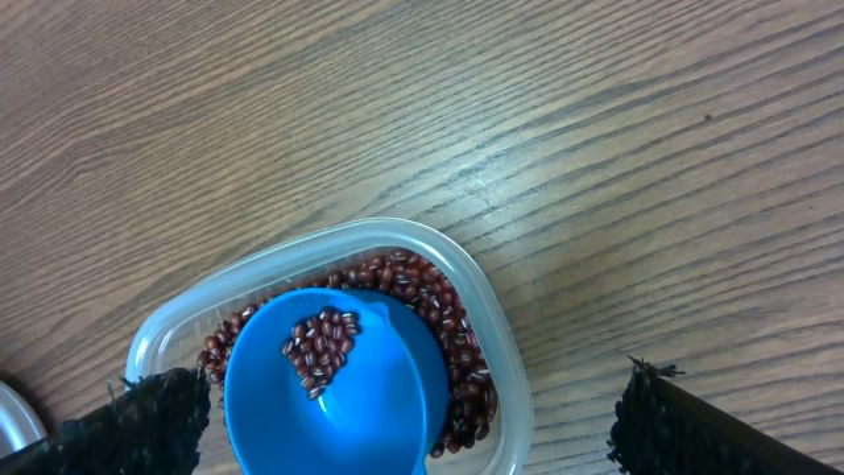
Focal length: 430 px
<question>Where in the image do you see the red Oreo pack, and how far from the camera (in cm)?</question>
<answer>I can't see the red Oreo pack here.</answer>
<question>From the wrist camera, does the small blue scoop seen at 376,416 show up left or right of the gripper?</question>
<answer>I'd say left.</answer>
